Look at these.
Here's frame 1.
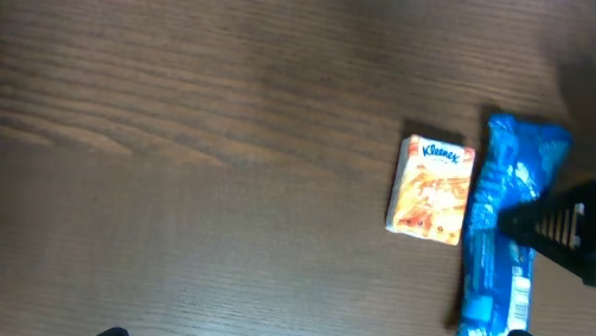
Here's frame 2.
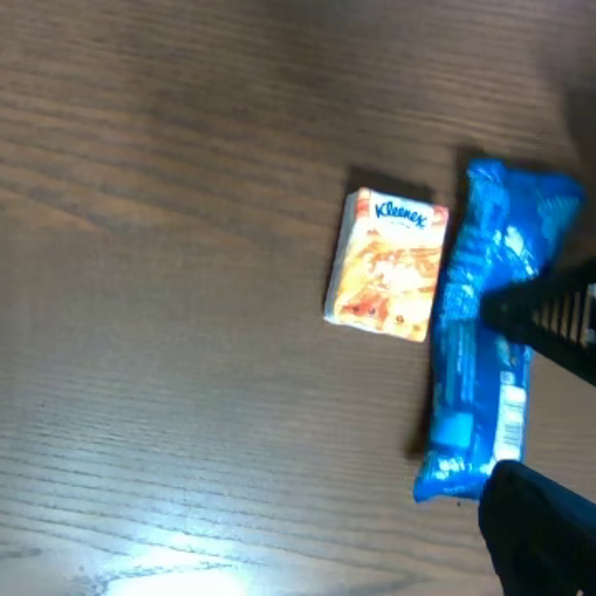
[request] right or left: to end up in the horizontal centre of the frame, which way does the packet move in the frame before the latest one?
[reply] left
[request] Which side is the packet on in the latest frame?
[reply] right
